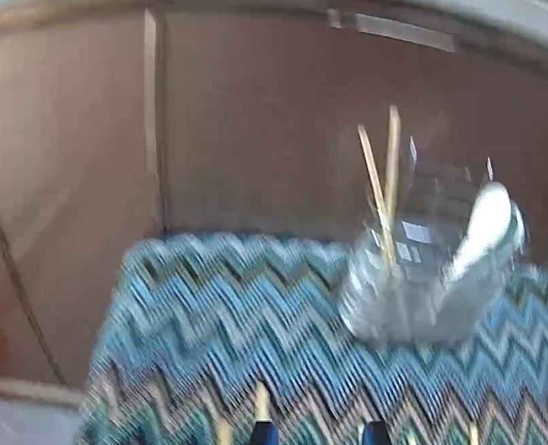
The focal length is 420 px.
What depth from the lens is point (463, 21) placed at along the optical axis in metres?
0.338

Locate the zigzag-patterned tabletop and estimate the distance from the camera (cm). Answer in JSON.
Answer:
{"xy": [528, 342], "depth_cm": 36.7}

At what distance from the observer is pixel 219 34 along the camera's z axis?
0.370m

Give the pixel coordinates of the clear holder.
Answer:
(428, 282)

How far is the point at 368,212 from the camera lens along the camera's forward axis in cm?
46.9

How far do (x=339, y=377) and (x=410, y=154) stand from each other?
24.5 centimetres

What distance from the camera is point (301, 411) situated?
0.985 ft

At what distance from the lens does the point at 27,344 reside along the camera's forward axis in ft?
2.097

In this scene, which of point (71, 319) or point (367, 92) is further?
point (71, 319)

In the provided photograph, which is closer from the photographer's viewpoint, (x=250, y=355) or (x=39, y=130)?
(x=250, y=355)

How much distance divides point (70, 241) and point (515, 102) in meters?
0.557

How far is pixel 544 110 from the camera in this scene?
1.228 feet

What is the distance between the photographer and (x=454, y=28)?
0.344 metres

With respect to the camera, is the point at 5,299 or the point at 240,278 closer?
the point at 240,278

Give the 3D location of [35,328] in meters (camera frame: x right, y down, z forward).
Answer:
(-0.416, 0.154, 0.614)

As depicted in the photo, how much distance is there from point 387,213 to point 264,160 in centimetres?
16.0

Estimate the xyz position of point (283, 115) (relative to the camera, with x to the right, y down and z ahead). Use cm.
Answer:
(0.7, -11.0, 41.4)

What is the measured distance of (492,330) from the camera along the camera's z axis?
0.384 meters

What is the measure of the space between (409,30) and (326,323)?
296 mm
